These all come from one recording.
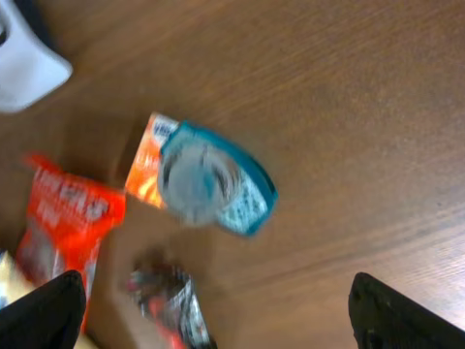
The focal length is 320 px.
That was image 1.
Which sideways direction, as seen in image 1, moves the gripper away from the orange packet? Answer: right
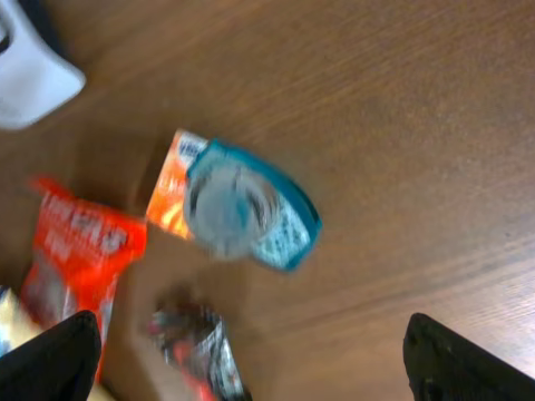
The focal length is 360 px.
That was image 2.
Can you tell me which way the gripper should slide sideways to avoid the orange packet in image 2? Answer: right
